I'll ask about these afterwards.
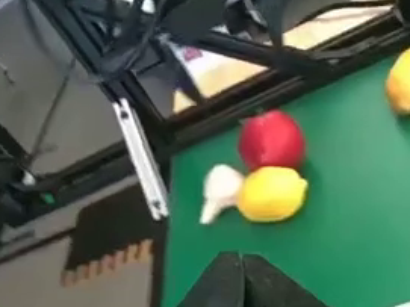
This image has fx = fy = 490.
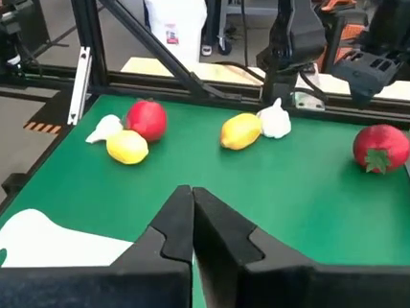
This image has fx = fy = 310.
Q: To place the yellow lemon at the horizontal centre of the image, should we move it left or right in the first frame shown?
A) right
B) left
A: B)
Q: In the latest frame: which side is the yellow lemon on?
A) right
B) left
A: B)
